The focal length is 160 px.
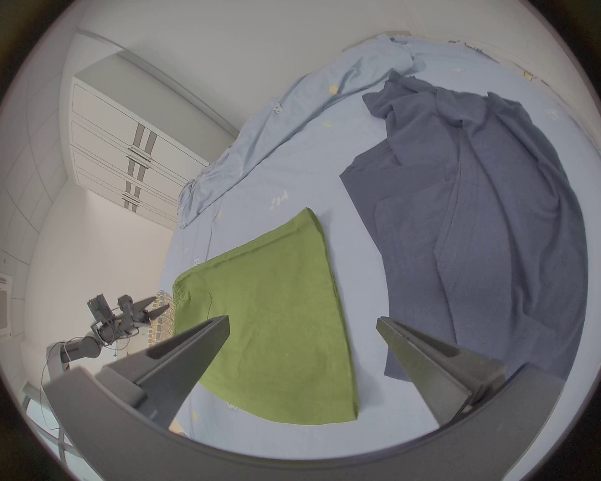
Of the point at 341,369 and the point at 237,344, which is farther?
the point at 237,344

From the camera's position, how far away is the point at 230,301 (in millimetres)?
284

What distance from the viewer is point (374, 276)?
16.6 centimetres

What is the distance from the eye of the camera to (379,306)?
15.0 cm

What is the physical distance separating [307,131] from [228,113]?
1.312m

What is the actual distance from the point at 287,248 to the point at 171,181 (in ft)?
5.250

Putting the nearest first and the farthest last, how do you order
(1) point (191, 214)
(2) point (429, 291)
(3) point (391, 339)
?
(3) point (391, 339) < (2) point (429, 291) < (1) point (191, 214)

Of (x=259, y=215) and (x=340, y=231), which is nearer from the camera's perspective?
(x=340, y=231)

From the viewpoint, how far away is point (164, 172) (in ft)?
3.596

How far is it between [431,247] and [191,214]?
3.204 ft

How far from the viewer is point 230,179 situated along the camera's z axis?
565 millimetres

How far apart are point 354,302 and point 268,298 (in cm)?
13.0

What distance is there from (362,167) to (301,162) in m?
0.157

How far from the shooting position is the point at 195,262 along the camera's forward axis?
0.517m

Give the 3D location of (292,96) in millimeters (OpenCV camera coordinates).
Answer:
(-28, -459, 414)

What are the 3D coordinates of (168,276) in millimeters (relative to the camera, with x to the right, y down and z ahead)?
(-763, 206, 759)

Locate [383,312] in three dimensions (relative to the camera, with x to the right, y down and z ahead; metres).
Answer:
(0.084, 0.073, 0.145)

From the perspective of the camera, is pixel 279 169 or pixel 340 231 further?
pixel 279 169

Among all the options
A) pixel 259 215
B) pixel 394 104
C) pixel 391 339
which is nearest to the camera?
pixel 391 339

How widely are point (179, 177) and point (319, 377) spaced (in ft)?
5.456

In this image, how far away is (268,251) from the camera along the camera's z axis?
0.278m

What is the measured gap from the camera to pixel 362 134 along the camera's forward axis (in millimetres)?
257

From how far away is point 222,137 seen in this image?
122.5cm
